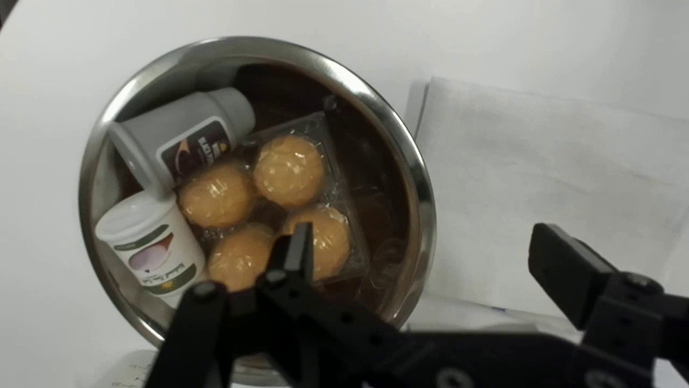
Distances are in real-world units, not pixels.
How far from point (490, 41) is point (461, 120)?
0.178ft

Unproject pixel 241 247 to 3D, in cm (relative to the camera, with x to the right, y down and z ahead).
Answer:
(-5.8, 2.9, 22.0)

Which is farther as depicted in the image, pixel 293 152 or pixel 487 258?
pixel 487 258

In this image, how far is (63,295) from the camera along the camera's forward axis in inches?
13.74

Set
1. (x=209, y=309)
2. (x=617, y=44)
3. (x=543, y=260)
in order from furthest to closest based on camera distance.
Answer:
(x=617, y=44)
(x=543, y=260)
(x=209, y=309)

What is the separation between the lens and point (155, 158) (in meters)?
0.213

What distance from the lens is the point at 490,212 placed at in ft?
0.856

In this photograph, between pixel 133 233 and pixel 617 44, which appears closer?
pixel 133 233

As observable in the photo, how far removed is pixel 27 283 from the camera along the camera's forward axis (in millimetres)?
351

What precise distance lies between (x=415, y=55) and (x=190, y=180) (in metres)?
0.162

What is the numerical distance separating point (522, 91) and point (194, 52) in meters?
0.203

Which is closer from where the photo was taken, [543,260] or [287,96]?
[543,260]

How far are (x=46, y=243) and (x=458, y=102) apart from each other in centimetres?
35.5

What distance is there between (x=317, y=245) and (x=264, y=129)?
10.2 centimetres

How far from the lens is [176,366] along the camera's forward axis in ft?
0.270

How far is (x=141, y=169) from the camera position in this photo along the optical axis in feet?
0.699

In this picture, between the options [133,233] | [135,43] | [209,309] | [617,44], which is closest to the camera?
[209,309]

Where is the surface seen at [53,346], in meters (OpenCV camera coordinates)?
(-0.269, 0.139, 0.364)

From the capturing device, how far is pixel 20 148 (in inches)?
12.65

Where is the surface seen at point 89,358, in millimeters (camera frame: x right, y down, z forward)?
(-234, 148, 361)

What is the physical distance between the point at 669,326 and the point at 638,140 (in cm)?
17.1

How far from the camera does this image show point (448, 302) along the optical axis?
0.987ft

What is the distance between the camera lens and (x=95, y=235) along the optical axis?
0.785 feet
